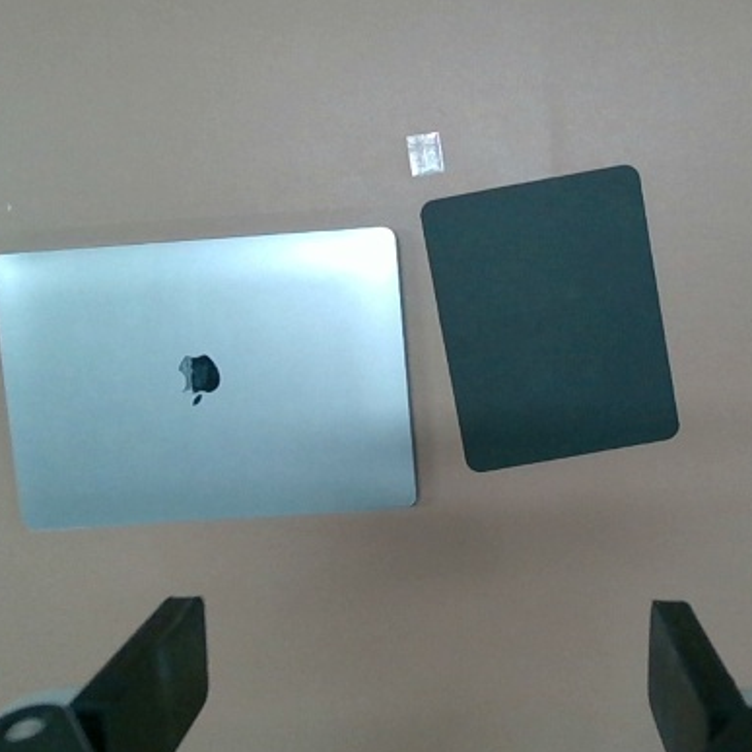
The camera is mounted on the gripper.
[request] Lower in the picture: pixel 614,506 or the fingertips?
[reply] the fingertips
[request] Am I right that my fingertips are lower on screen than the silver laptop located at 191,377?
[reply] yes
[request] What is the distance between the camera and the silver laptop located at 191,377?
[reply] 55.9 centimeters
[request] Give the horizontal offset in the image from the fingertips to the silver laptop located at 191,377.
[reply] 20.2 centimeters to the left
